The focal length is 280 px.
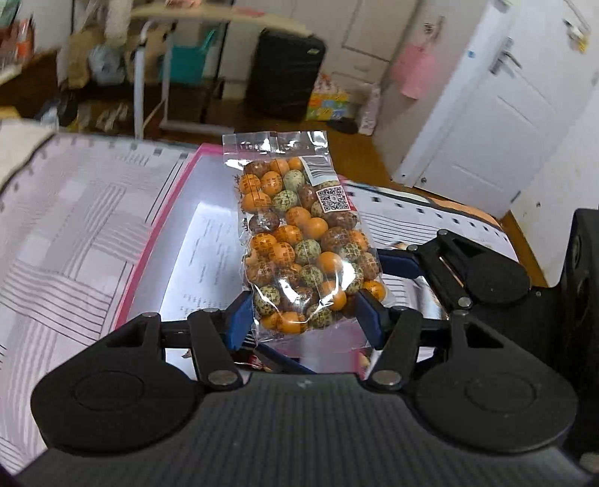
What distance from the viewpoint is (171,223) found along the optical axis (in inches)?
11.51

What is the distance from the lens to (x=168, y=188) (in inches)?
16.38

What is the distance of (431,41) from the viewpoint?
110.3 cm

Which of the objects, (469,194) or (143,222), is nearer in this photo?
(143,222)

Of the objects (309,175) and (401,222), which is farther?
(401,222)

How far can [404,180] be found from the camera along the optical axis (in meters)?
1.471

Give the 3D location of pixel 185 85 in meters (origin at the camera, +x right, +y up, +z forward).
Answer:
(-0.587, 0.739, 1.180)

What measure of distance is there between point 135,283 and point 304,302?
156 mm

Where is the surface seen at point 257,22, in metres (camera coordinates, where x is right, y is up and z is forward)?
(-0.130, 0.614, 0.642)

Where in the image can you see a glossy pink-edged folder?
(163, 250)

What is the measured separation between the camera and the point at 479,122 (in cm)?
115.4

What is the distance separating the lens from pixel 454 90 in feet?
3.436

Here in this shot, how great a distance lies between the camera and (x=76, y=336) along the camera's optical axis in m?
0.229

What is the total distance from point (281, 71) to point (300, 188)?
1.367 metres

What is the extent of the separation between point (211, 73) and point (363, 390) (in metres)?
1.628

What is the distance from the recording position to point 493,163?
4.374 ft

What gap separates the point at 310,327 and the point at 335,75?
1.765m

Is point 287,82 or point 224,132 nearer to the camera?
point 224,132
